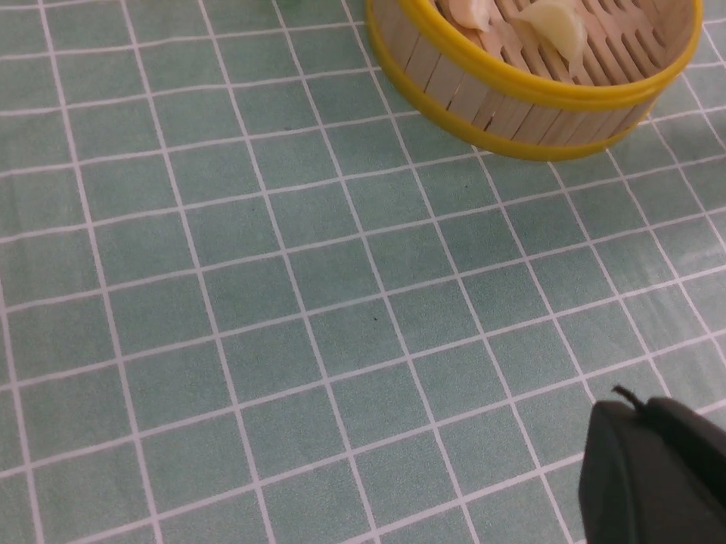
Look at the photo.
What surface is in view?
It is a green surface with a grid of pale lines, like a checked tablecloth.

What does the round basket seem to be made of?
Bamboo or wood-like slats

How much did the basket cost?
Can't tell from the photo

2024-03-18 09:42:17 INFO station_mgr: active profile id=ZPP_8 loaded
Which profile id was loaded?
The loaded profile id was ZPP_8.

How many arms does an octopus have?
Eight arms

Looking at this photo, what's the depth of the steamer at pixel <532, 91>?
It's about 40.2 cm away.

